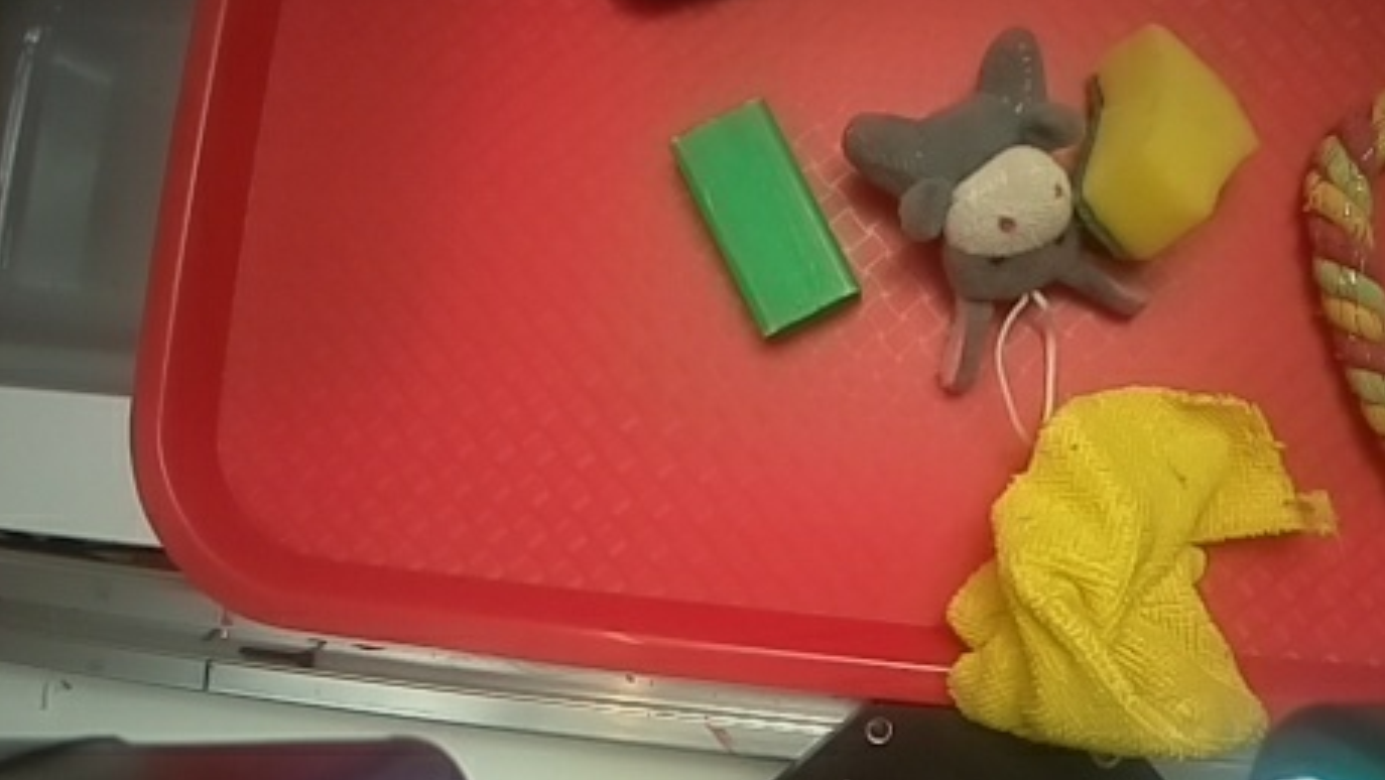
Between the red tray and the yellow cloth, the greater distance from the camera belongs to the red tray.
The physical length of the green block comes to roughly 6.1 cm.
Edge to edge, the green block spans 2.9 cm.
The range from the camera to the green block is 26.9 cm.
